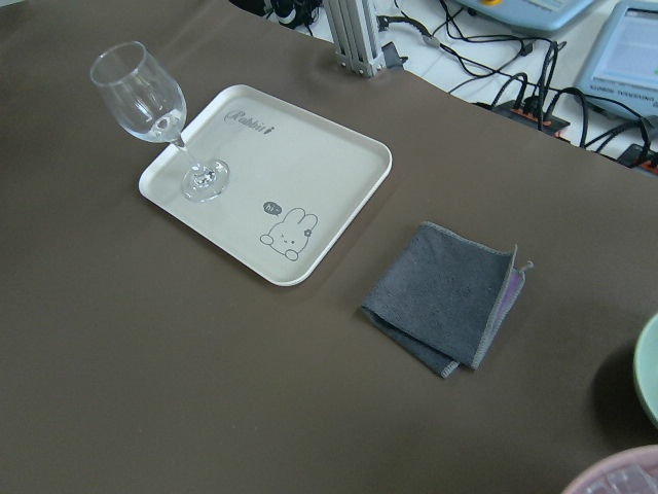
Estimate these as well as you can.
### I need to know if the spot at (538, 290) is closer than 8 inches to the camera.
No.

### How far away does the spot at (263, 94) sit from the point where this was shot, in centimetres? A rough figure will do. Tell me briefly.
The spot at (263, 94) appears at a camera distance of 68 centimetres.

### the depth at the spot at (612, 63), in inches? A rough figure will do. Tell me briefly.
The spot at (612, 63) appears at a camera distance of 26 inches.

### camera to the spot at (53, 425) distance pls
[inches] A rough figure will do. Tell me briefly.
Seen from the camera, the spot at (53, 425) lies at a depth of 20 inches.

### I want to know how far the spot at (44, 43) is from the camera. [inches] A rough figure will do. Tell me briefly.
Relative to the camera, the spot at (44, 43) sits at a depth of 36 inches.

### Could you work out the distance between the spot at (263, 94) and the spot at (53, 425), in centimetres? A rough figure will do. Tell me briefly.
A string stretched from the spot at (263, 94) to the spot at (53, 425) would measure 49 centimetres.

